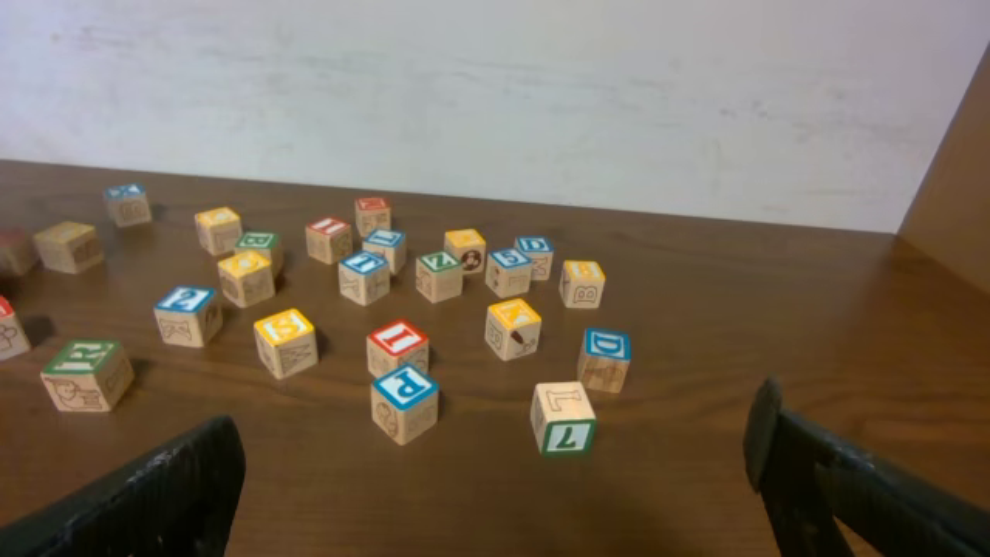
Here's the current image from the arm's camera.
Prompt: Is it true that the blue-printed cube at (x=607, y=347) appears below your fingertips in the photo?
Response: no

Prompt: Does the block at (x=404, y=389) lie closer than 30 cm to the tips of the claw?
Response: yes

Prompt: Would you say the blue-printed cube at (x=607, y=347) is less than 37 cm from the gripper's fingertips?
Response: yes

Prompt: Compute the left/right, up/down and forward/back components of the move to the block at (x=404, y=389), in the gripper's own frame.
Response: left 5.1 cm; down 11.0 cm; forward 16.7 cm

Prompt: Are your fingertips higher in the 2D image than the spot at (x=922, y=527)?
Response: yes

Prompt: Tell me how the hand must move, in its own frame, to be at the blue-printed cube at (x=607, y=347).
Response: right 7.9 cm; down 11.6 cm; forward 22.2 cm

